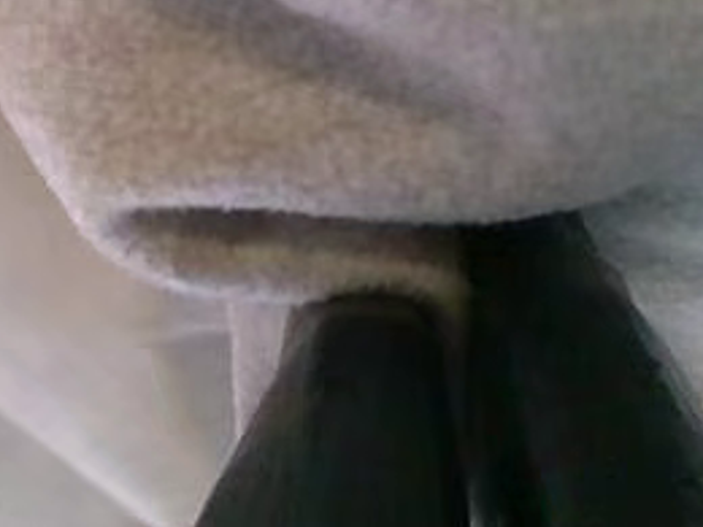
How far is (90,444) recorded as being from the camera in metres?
0.630

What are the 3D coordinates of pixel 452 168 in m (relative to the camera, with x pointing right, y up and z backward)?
(0.006, 0.006, -0.068)

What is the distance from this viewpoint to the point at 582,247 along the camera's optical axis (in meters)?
0.068

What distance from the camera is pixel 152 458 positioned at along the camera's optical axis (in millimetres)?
608

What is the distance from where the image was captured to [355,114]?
0.068 meters

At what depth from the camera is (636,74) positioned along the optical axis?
0.204 ft

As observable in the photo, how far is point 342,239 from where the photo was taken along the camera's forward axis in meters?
0.072

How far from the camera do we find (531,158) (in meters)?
0.068

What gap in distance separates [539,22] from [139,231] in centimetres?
3.2

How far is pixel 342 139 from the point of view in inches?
2.70

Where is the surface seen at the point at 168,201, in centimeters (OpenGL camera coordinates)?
(-1.2, 0.4, -7.3)

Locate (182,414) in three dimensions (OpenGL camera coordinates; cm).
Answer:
(-8.9, -7.9, -59.3)

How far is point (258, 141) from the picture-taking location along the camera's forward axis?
0.069 meters
